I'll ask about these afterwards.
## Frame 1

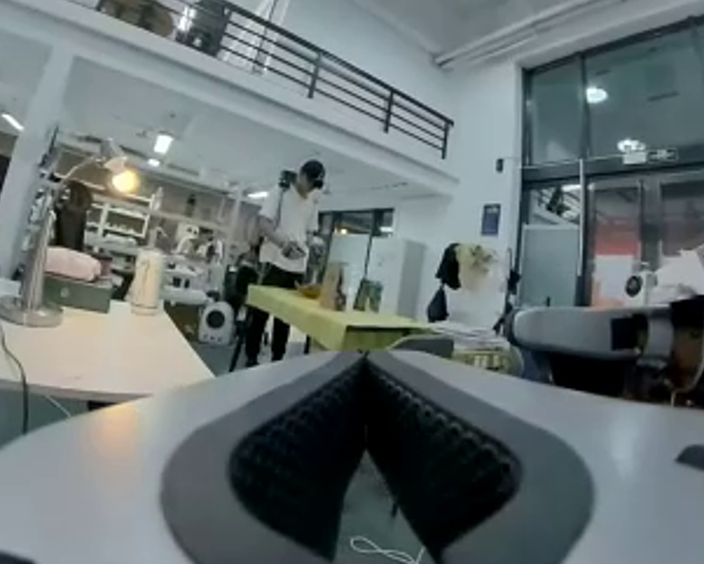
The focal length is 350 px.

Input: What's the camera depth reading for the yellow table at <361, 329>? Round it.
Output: 6 feet
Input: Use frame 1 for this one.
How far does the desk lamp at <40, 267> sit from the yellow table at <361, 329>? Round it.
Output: 4 feet
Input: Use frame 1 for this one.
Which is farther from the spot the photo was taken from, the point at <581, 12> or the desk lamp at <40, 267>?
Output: The point at <581, 12>
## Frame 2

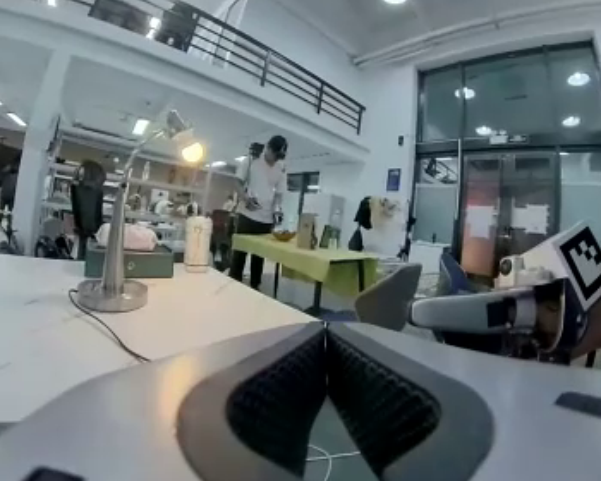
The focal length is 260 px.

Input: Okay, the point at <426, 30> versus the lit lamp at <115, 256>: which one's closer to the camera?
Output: The lit lamp at <115, 256>
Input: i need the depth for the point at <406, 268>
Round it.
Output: 4 feet
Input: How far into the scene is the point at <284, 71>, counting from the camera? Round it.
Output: 12 feet
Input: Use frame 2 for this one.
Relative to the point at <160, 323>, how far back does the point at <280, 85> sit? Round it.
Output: 11 feet
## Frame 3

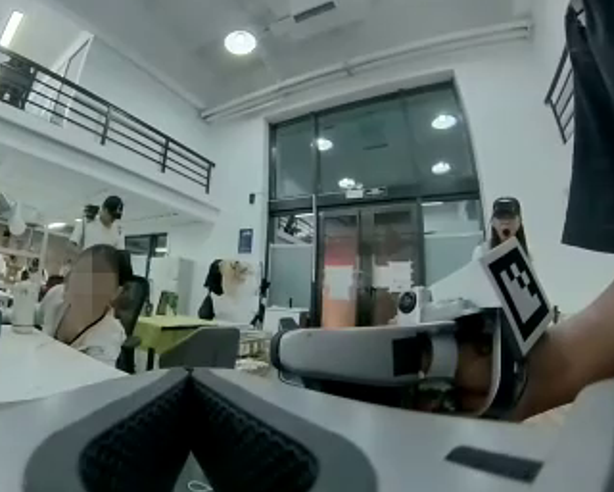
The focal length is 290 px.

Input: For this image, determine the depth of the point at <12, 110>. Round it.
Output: 6 feet
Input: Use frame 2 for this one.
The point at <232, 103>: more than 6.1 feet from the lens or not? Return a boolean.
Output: True
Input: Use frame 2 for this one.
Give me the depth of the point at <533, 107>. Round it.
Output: 9 feet
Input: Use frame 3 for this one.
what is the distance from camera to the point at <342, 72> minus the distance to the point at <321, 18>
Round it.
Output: 2 feet
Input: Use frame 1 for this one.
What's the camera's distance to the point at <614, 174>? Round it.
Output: 11 feet
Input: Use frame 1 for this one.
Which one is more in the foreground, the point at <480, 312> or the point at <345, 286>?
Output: The point at <345, 286>
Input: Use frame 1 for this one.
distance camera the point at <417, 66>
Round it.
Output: 15 feet
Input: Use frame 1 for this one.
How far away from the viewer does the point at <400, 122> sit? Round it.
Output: 15 feet
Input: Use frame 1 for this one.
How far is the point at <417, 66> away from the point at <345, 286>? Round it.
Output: 14 feet
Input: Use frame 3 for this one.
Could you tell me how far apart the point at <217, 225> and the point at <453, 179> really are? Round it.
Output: 13 feet
